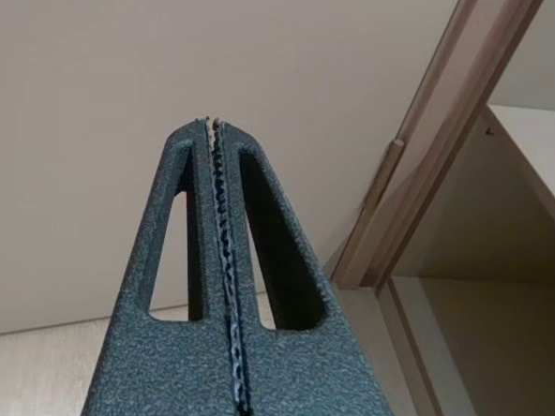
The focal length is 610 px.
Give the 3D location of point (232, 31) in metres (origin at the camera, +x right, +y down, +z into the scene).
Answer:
(-0.048, -0.184, 0.626)

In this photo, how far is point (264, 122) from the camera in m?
0.734

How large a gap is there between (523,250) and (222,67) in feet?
1.965

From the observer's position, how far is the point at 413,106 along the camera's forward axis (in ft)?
2.644

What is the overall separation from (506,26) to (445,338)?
481mm

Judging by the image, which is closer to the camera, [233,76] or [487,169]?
[233,76]

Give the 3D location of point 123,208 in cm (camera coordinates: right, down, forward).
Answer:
(-19.6, 0.1, 75.2)

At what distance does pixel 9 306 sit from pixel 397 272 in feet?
2.002

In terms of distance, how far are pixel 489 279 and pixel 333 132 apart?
0.441 m

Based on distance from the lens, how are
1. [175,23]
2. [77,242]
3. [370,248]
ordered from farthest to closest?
[370,248]
[77,242]
[175,23]

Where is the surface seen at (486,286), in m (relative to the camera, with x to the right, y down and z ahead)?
(0.326, 0.124, 1.068)

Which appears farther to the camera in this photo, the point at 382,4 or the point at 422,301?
the point at 422,301

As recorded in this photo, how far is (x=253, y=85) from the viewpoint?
690mm

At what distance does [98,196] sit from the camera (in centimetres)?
72.3

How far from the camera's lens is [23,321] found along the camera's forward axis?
84.0 centimetres

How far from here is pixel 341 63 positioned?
71.4cm

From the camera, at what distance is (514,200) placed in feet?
3.005

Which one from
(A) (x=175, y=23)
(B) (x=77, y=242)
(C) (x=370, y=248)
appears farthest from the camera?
(C) (x=370, y=248)

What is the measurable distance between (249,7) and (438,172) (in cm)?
37.8

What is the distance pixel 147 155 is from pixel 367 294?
20.04 inches

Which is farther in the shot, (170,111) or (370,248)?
(370,248)

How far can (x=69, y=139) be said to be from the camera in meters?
0.643

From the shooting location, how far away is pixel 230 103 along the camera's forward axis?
69.5 cm
